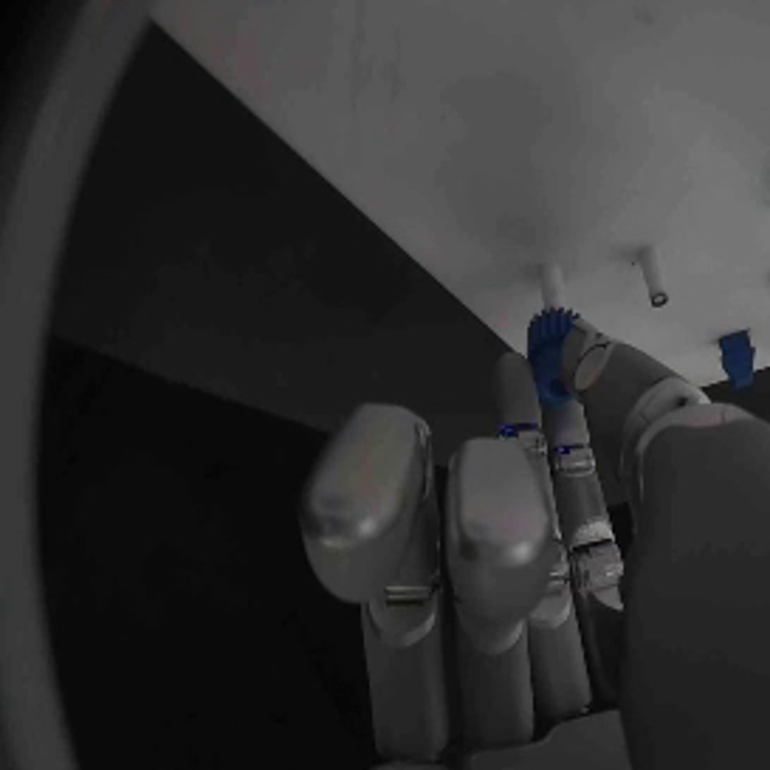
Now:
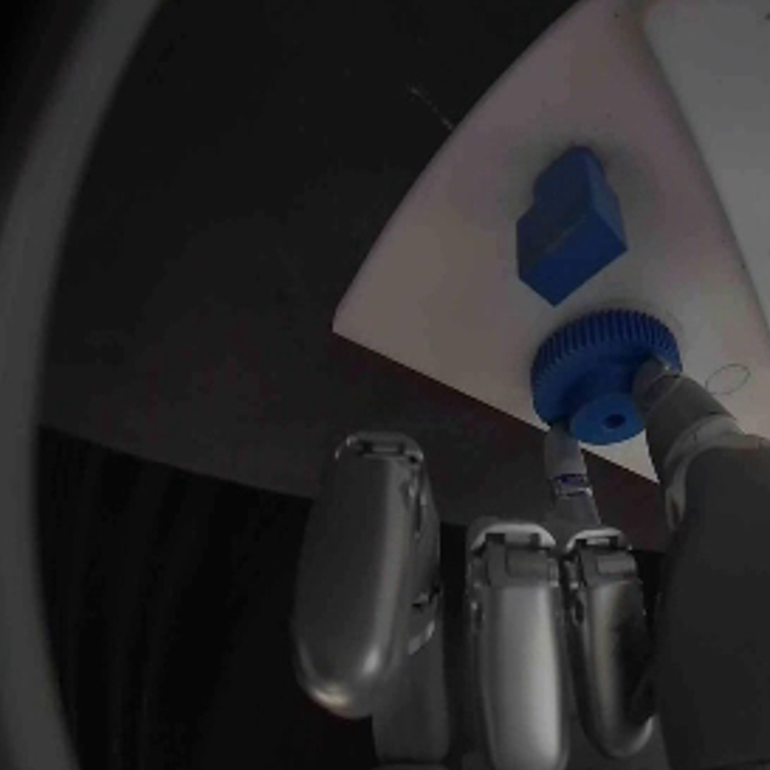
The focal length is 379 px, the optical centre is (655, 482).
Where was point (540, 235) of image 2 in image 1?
moved
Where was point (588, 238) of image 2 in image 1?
moved
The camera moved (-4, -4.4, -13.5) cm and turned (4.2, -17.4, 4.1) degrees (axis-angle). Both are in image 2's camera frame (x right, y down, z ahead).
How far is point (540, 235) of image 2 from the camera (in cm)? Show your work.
Match in image 1: it moved, so can't triangulate
Depth: about 7.1 cm
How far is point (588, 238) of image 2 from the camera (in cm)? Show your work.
Match in image 1: it moved, so can't triangulate
Depth: about 6.9 cm
